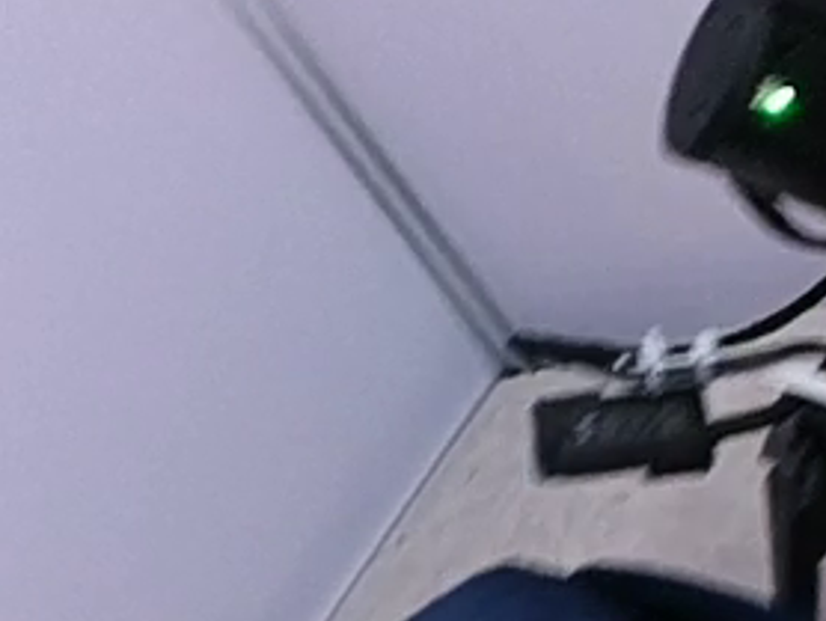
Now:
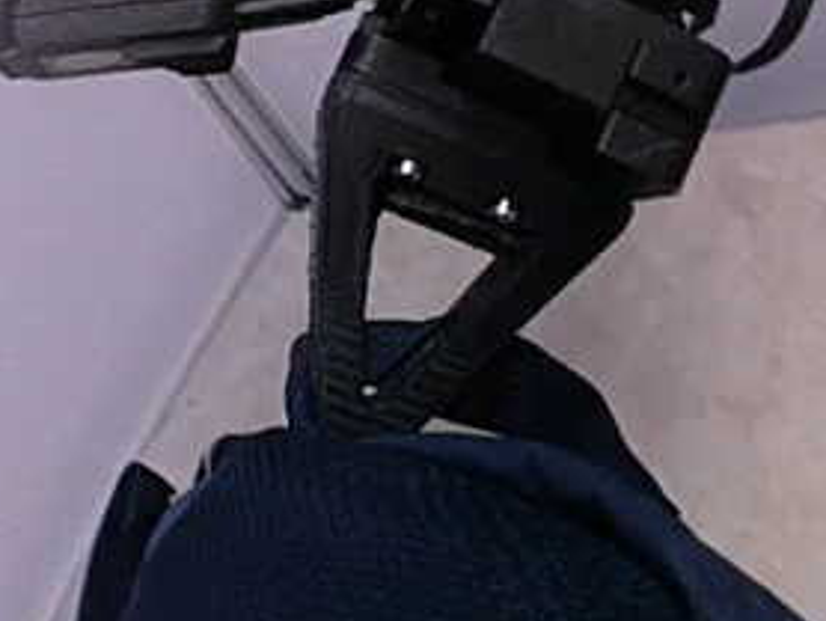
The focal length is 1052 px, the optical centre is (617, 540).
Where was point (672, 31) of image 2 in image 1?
moved
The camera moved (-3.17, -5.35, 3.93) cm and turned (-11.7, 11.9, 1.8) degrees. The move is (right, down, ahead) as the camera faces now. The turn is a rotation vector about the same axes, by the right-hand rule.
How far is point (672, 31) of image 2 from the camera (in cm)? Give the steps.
Match in image 1: it moved, so can't triangulate
Estimated depth: about 18.6 cm
